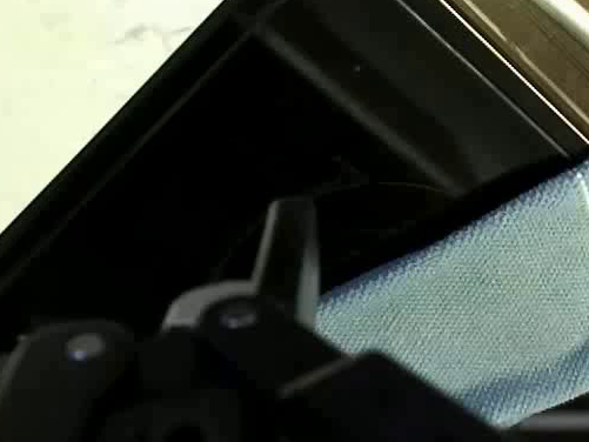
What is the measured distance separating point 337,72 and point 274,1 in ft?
0.192

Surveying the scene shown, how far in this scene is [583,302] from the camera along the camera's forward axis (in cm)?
61.0

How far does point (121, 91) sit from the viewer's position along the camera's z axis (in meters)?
0.507

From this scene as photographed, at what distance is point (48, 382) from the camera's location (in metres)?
0.106

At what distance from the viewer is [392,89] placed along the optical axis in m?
0.521

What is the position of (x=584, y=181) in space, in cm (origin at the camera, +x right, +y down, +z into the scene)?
(19.3, -2.6, 55.5)

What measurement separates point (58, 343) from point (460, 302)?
1.645ft

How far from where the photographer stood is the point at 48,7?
47.4 centimetres

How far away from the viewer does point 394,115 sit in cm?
53.2

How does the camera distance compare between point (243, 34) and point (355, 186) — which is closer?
point (243, 34)

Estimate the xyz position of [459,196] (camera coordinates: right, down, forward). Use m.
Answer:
(0.111, -0.016, 0.570)

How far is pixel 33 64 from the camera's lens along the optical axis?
493mm

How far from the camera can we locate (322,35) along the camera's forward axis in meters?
0.499

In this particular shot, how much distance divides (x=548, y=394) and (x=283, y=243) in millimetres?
565

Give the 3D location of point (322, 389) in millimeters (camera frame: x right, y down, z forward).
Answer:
(3, 18, 95)

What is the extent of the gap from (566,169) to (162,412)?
19.36 inches

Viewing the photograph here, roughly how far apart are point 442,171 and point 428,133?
3.1 cm

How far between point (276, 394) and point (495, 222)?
0.484m

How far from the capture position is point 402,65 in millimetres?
512
